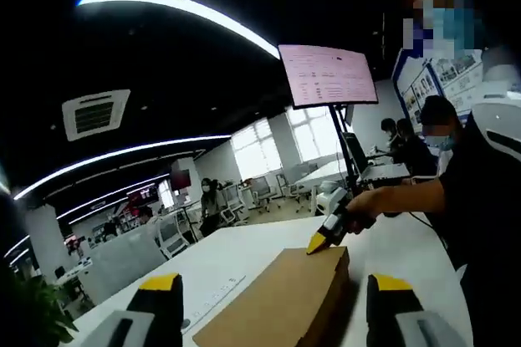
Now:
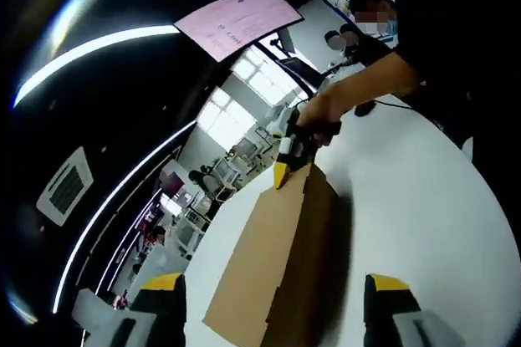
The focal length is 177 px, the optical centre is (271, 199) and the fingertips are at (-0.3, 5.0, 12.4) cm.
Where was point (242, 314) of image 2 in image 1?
out of view
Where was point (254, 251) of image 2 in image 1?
[275, 300]
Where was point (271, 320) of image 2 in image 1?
out of view
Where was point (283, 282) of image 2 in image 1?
[305, 335]
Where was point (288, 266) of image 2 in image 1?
[311, 324]
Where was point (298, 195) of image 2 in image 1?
[330, 270]
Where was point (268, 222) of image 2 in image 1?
[294, 281]
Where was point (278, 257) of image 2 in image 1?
[303, 314]
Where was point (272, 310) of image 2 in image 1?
out of view
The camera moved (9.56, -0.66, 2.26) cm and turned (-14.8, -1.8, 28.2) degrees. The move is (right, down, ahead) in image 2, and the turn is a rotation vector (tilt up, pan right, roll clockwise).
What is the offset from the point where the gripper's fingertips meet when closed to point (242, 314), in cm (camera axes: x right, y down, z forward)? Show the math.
In image 1: out of view, so can't triangulate
Depth ≈ 17.2 cm
Right of the camera ≈ -3.3 cm
Down from the camera ≈ 13.4 cm
Offset = (right, down, depth) − fingertips = (-3.3, 13.4, 17.2) − (-0.3, 5.0, 12.4) = (-3.0, 8.4, 4.8) cm
Would the fingertips close on that exact spot? no
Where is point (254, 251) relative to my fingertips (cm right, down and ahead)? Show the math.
In image 1: (275, 300)
Lens distortion: too large to triangulate
Depth ≈ 25.5 cm
Right of the camera ≈ -2.5 cm
Down from the camera ≈ 7.7 cm
Offset = (right, down, depth) − fingertips = (-2.5, 7.7, 25.5) − (-0.3, 5.0, 12.4) = (-2.2, 2.7, 13.1) cm
Would the fingertips close on that exact spot? no
